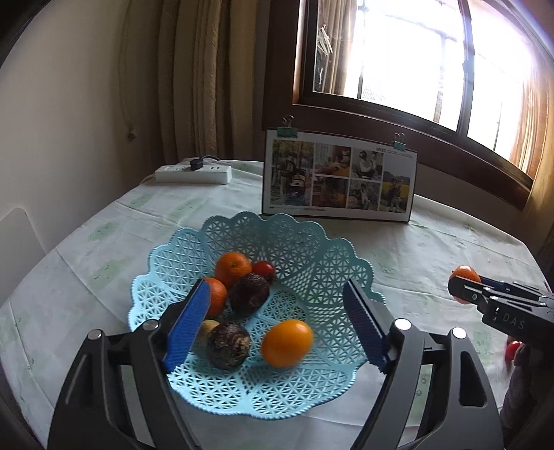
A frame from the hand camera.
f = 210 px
### Let me know the depth of point (262, 79).
675 millimeters

### What's the camera's distance to point (211, 242)?
237 millimeters

### Say the depth of point (216, 300).
175 millimeters

### Work out whether point (120, 157) or point (309, 182) is the more distant one.
point (120, 157)

### Which is the more distant of point (136, 316) and point (407, 205)?
point (407, 205)

### Estimate the real-world distance between point (211, 242) and point (262, 79).
729 millimeters

### Tell me how far it is between point (309, 182) and point (407, 205).
204 millimeters

### how far is point (120, 157) from point (216, 300) in real life
716 millimeters

